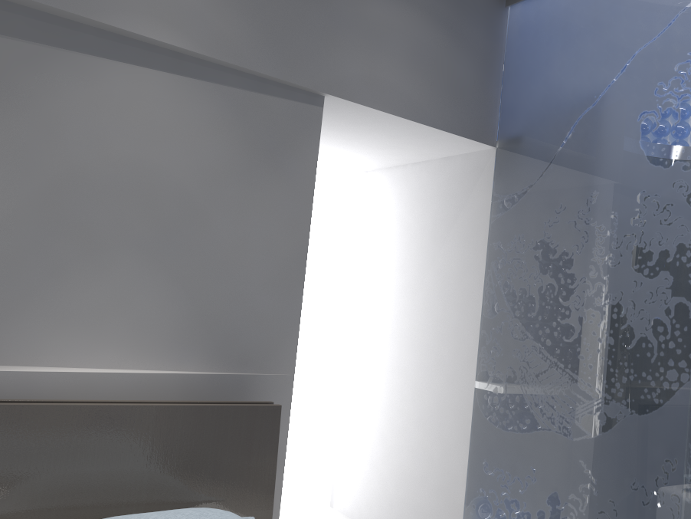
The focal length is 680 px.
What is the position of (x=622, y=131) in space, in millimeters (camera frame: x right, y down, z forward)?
(1073, -496, 2619)

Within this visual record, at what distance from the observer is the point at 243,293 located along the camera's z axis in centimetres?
250

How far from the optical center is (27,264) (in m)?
2.11

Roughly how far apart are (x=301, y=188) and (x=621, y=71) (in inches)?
52.7

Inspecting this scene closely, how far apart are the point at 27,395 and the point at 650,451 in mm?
2052

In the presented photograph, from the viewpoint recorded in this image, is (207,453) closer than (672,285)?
Yes

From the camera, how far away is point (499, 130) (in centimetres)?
318

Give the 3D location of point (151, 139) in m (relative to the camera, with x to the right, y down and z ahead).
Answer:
(-0.66, -0.41, 2.31)

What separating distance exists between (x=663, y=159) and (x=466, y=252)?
1061 mm

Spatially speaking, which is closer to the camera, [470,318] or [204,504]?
[204,504]

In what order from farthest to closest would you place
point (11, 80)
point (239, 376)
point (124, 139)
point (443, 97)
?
point (443, 97) > point (239, 376) > point (124, 139) > point (11, 80)

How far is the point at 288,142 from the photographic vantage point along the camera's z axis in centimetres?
260

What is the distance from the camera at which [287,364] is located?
8.55 ft

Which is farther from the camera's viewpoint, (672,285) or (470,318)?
(470,318)

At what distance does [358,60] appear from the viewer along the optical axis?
2.75 meters

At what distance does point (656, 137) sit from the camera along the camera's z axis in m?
2.50

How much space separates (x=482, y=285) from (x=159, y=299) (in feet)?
5.03

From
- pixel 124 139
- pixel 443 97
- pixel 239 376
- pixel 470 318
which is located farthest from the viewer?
pixel 470 318

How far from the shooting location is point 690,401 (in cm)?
224

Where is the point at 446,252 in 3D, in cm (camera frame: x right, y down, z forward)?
(51, -3, 342)

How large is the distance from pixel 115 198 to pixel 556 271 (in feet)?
5.72

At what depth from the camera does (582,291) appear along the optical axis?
268cm

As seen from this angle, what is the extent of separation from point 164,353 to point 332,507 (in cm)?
206
